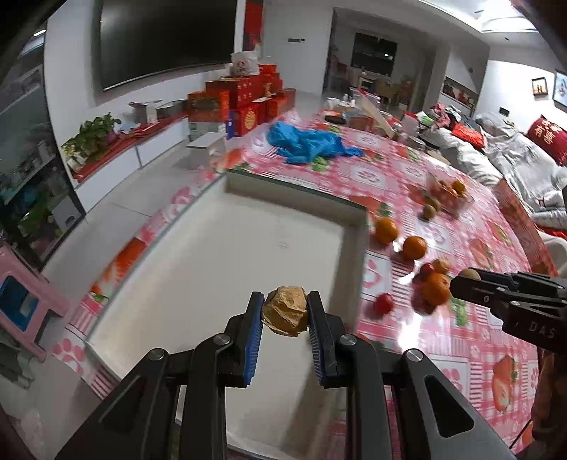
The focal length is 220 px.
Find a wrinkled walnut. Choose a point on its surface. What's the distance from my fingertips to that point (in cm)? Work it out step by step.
Where the fingertips would meet: at (285, 298), depth ~ 13.1 cm
Wrinkled walnut: at (285, 310), depth ~ 10.2 cm
Ahead = object depth - fingertip depth = 10.2 - 13.1 = -2.9 cm
Right of the fingertips ~ 0.0 cm
Down from the fingertips ~ -0.2 cm
Total distance = sqrt(ahead**2 + right**2 + down**2) = sqrt((-2.9)**2 + 0.0**2 + (-0.2)**2) = 2.9 cm
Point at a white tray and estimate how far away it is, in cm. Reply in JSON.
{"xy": [198, 248], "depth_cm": 24.2}
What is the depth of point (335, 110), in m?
1.05
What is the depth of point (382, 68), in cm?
339.0
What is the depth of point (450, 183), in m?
0.39
